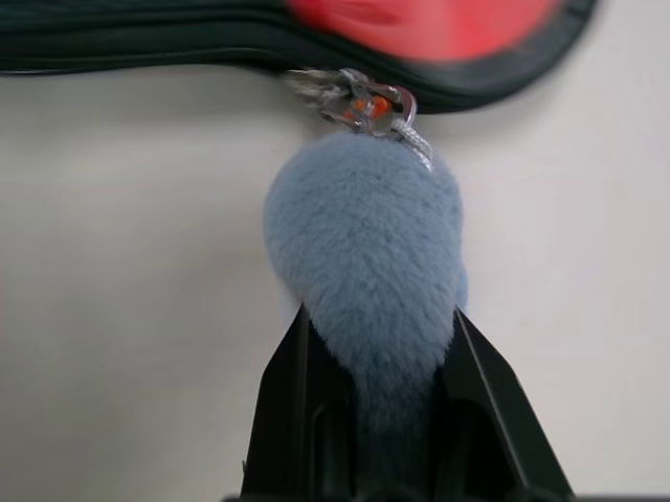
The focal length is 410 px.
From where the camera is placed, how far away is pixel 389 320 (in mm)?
64

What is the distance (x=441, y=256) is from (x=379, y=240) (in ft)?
0.04

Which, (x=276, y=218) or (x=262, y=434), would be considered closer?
(x=262, y=434)

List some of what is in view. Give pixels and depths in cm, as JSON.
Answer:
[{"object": "grey-blue fluffy charm", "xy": [361, 252], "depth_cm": 6.7}]

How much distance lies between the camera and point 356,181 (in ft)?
0.24

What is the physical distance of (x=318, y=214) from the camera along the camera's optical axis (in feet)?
0.24

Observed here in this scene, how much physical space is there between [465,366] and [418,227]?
0.078 ft

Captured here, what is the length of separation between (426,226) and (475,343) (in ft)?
0.07

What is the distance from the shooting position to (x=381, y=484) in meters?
0.06

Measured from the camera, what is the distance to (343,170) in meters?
0.07

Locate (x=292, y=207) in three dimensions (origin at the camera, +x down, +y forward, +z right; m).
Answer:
(-0.008, 0.075, -0.007)

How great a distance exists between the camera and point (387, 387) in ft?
0.20

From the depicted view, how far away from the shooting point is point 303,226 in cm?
7.3

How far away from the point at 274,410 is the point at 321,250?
1.03 inches

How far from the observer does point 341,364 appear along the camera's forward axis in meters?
0.06

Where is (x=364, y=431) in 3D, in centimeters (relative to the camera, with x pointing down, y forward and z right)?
(2.7, 6.2, 0.5)
